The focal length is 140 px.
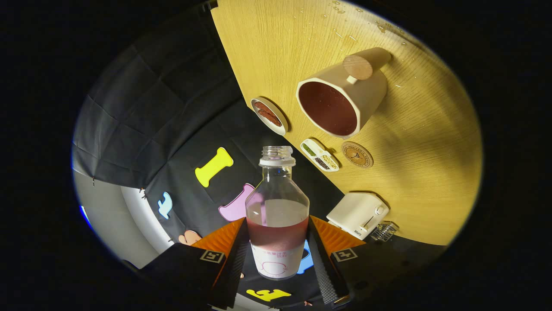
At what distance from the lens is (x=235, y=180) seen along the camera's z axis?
803mm

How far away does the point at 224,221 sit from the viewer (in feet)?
2.454

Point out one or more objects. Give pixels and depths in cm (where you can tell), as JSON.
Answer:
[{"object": "white toaster", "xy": [358, 214], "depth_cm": 36.0}, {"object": "round brown coaster", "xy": [357, 154], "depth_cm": 33.1}, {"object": "wooden table", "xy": [431, 172]}, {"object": "small round dish", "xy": [269, 115], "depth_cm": 57.8}, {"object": "beige cup", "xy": [340, 97]}, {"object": "small wire rack", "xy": [384, 231]}]

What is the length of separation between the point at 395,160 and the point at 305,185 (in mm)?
539

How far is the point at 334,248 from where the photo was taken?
0.262ft

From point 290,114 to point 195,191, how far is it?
0.836 m

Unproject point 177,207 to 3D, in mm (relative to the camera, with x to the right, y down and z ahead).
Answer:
(-788, 403, 817)

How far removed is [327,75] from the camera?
0.101m

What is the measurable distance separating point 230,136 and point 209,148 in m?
0.179

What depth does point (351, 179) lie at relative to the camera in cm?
48.0

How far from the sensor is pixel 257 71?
351 millimetres

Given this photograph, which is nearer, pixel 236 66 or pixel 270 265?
pixel 270 265

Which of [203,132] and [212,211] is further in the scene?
[203,132]

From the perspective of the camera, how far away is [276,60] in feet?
0.828

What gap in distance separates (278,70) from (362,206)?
50.8 centimetres

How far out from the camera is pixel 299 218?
0.369 feet

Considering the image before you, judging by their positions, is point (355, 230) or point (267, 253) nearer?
point (267, 253)

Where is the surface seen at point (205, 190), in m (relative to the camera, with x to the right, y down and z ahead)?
(-0.489, 0.218, 0.815)
